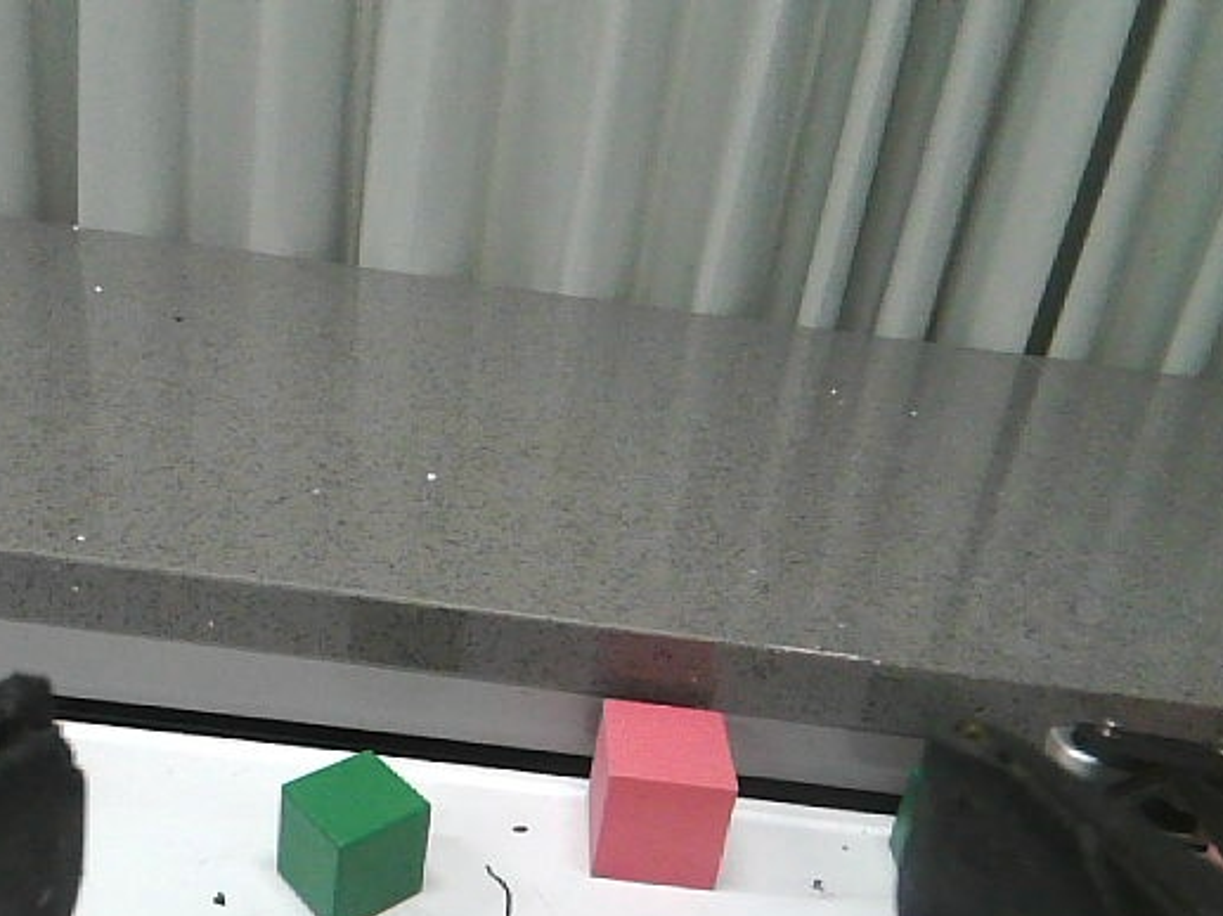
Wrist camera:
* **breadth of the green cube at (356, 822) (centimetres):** 7.3
